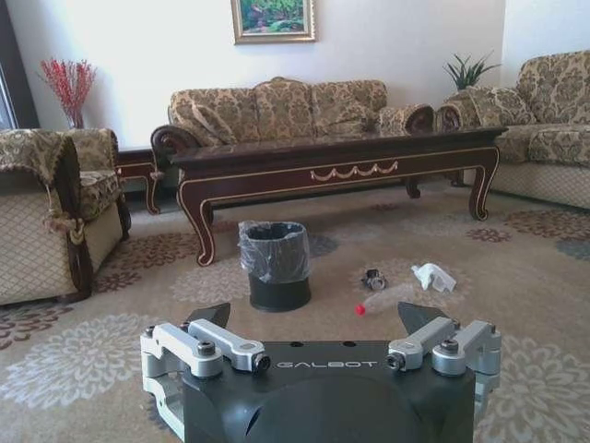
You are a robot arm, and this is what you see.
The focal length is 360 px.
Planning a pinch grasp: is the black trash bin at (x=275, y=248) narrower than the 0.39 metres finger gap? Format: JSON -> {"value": true}
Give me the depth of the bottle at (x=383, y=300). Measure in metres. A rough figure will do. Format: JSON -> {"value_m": 1.2}
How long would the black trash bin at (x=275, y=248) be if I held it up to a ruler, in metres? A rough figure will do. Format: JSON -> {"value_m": 0.3}
